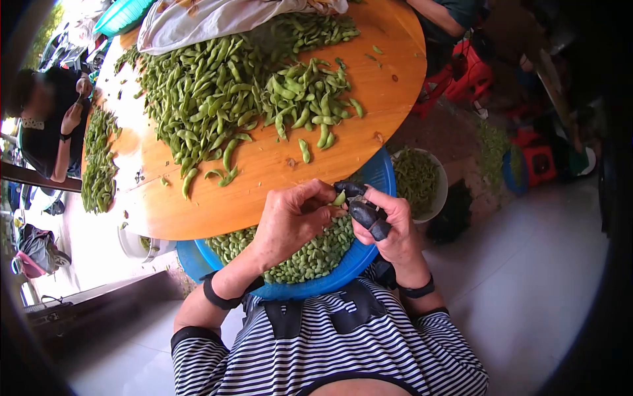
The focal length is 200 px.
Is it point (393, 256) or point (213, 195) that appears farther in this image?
point (213, 195)

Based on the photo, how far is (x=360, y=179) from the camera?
45.9 centimetres

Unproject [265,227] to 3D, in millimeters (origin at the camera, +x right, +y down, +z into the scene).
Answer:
(-47, 48, 229)

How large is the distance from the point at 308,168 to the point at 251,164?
3.71 inches

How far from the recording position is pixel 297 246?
22.6 cm

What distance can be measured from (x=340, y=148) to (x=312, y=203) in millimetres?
114

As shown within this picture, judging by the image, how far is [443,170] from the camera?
76.0 cm

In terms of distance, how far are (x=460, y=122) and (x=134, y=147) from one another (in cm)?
187.1

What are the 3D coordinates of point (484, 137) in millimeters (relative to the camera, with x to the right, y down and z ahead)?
(1490, -409, 1159)

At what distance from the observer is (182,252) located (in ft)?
2.810

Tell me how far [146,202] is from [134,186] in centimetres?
5.5

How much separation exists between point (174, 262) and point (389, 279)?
126.2 cm

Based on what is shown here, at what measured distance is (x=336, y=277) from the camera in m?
0.360

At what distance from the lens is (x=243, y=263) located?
0.232m

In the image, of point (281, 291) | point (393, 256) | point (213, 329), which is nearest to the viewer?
point (393, 256)

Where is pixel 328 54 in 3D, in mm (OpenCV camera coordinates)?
(45, -272, 349)

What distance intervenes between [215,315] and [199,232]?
5.78 inches

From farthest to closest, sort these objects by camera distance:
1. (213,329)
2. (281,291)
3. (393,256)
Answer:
(281,291) > (213,329) > (393,256)

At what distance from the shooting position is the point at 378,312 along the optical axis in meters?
0.223

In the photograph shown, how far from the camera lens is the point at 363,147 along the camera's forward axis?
0.331 m

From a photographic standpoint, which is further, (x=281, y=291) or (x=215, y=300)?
(x=281, y=291)

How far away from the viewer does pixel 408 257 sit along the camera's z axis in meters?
0.222
